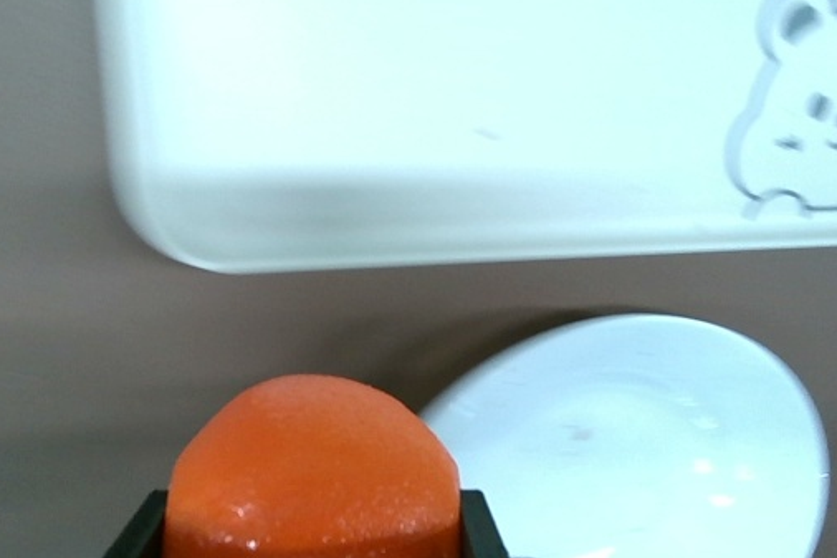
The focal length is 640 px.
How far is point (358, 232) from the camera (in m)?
0.26
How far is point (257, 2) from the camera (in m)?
0.23
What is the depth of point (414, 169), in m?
0.26
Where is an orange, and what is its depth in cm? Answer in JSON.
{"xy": [311, 545], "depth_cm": 12.2}
